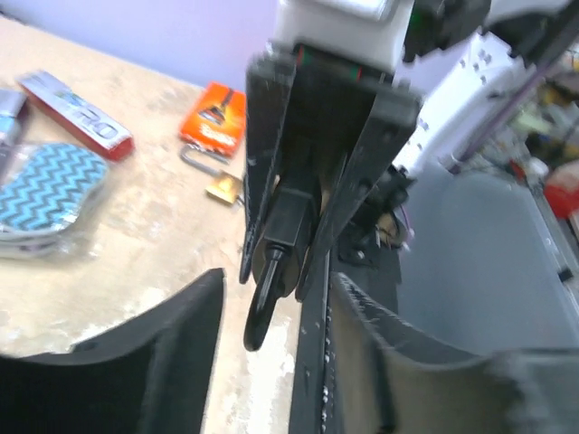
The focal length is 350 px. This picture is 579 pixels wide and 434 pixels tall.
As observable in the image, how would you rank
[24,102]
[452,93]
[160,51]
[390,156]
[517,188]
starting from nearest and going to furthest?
[390,156]
[452,93]
[24,102]
[160,51]
[517,188]

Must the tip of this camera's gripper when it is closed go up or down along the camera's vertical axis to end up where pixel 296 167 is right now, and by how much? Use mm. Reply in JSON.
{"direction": "up", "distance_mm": 55}

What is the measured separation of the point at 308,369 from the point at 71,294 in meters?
0.30

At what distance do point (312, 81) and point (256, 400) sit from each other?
367 mm

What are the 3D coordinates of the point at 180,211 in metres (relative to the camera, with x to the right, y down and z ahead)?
(-0.173, -0.013, 0.531)

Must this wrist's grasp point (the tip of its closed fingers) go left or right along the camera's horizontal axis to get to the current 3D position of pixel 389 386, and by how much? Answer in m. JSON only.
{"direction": "right", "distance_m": 0.023}

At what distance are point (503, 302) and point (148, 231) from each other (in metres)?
0.61

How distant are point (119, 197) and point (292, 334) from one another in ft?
1.03

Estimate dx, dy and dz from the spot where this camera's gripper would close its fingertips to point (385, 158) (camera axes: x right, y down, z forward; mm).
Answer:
(52, -54, 24)

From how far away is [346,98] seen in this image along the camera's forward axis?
6.61 inches

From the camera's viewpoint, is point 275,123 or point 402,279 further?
point 402,279

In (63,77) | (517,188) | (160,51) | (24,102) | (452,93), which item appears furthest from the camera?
(517,188)

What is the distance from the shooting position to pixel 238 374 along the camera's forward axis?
41.5 centimetres

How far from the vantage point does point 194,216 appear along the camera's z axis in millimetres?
534

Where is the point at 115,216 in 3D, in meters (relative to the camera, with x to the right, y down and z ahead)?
(-0.251, -0.005, 0.489)

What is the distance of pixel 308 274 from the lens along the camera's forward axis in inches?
7.96

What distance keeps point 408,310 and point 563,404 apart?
1.815 feet

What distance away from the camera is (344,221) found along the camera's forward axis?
0.633 feet

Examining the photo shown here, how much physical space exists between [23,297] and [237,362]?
250 millimetres

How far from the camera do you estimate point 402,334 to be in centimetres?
8.3

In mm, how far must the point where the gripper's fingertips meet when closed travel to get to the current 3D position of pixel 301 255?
36

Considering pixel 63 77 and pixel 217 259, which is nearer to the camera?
pixel 217 259

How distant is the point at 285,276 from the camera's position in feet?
0.58

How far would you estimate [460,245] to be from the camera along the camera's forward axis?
68.7cm

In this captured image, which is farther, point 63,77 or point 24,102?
point 63,77

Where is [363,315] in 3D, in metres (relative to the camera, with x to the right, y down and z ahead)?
(0.018, 0.026, 0.095)

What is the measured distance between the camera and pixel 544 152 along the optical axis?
4.241 ft
